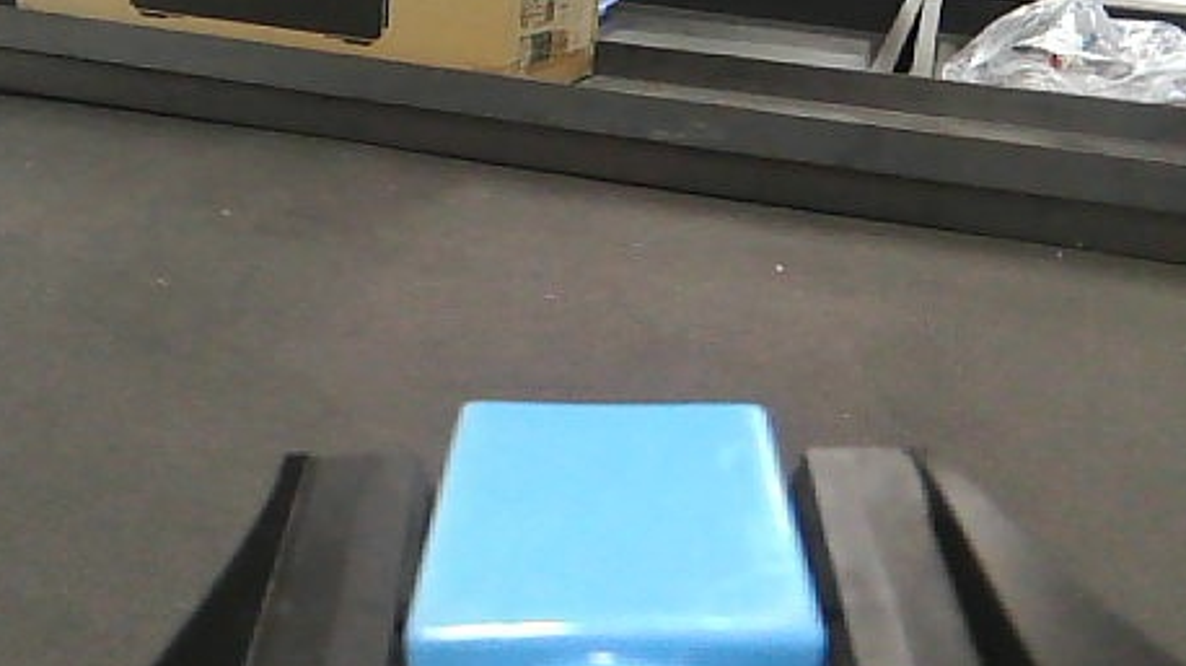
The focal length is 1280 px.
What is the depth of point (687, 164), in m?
0.98
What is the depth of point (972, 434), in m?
0.69
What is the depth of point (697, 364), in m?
0.75
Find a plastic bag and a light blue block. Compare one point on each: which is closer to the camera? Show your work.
Plastic bag: pixel (1057, 45), depth ≈ 152.0 cm
Light blue block: pixel (615, 636), depth ≈ 8.6 cm
Compare the depths: 8.6 < 152.0
Answer: light blue block
